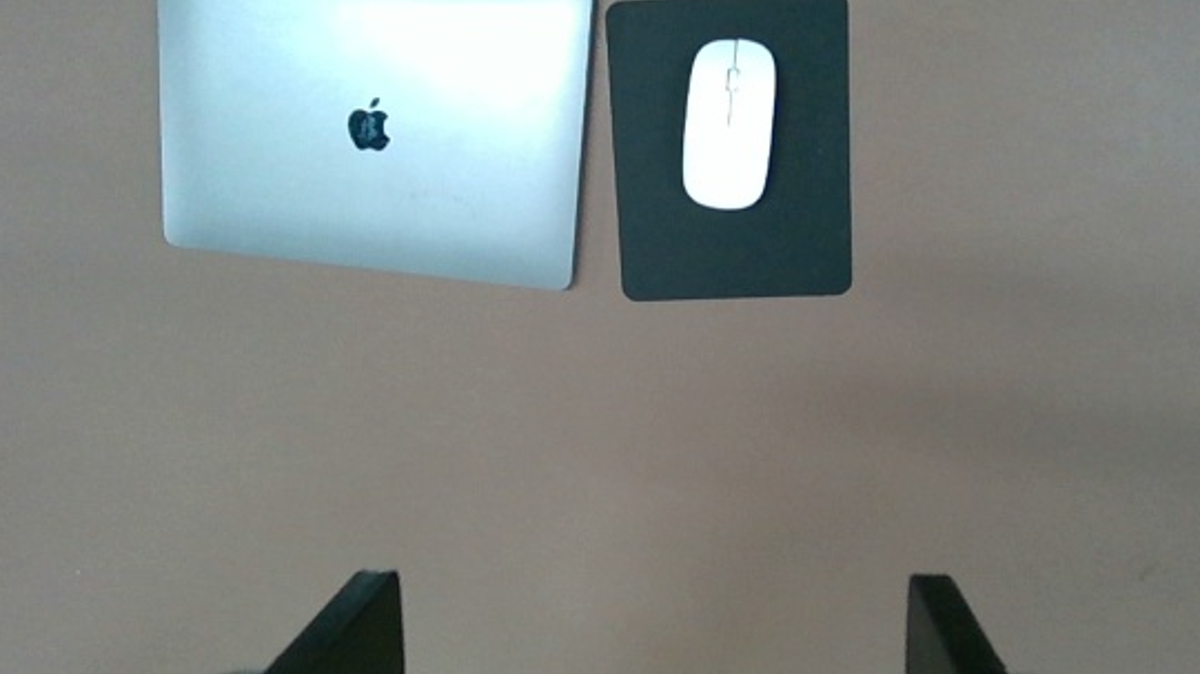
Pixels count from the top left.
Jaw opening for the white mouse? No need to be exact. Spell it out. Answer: fifty-nine millimetres
